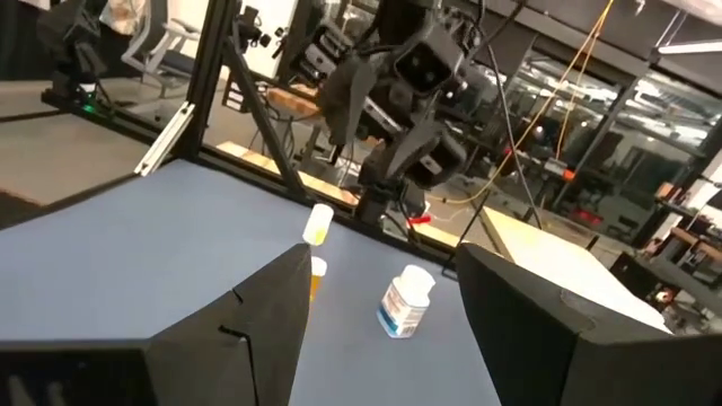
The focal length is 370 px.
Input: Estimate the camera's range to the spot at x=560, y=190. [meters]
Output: about 4.00 metres
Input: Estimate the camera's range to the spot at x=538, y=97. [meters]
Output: about 3.84 metres
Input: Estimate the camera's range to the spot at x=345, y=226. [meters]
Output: about 0.69 metres
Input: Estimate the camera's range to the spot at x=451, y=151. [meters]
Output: about 0.37 metres
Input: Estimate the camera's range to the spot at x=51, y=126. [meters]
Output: about 2.25 metres
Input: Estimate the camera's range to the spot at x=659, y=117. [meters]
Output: about 3.71 metres
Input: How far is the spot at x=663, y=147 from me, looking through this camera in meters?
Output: about 3.77 metres
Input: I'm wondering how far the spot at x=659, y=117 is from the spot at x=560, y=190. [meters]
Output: about 1.17 metres
